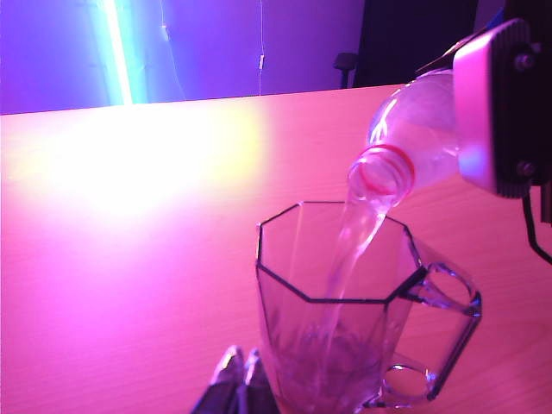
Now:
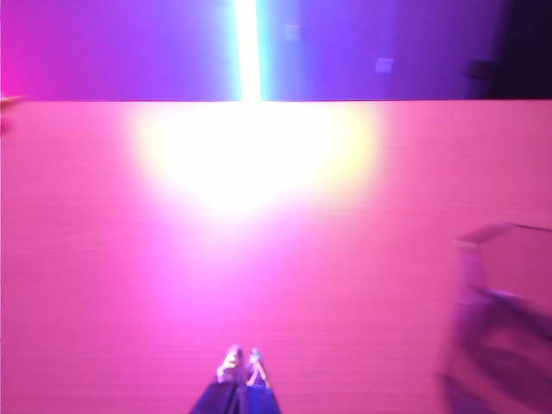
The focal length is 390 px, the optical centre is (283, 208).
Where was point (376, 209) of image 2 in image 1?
[233, 202]
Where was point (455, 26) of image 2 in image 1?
[321, 22]
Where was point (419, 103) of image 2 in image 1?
[281, 97]
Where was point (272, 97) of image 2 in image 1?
[149, 100]
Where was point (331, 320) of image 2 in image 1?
[179, 320]
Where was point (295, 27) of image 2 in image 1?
[165, 27]
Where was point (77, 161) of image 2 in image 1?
out of view
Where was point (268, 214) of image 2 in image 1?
[119, 223]
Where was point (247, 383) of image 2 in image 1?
on the gripper
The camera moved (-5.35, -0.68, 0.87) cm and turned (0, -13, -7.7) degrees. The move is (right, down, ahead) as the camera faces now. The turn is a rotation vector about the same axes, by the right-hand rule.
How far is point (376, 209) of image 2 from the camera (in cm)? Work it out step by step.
Same point in image 1: (233, 202)
Lens distortion: small
Corrected for the turn = (233, 202) rotated by (0, 13, 7.7) degrees = (323, 201)
Parallax in x = 323 − 376 = -53 px
Pixels from centre = 323 − 283 = 40 px
Depth = (focal length × move right − pixels from centre × move ahead) ÷ parallax = (390 × (-5.35) − 40 × 0.87) ÷ (-53) = (-2086.5 − 34.8) ÷ (-53) = -2121.3 ÷ (-53) = 40.0 cm
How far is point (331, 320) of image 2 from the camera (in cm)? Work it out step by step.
Same point in image 1: (179, 320)
Lens distortion: small
Corrected for the turn = (179, 320) rotated by (0, 13, 7.7) degrees = (256, 307)
Parallax in x = 256 − 331 = -75 px
Pixels from centre = 256 − 283 = -27 px
Depth = (focal length × move right − pixels from centre × move ahead) ÷ parallax = (390 × (-5.35) − (-27) × 0.87) ÷ (-75) = (-2086.5 − (-23.49)) ÷ (-75) = -2063.01 ÷ (-75) = 27.5 cm
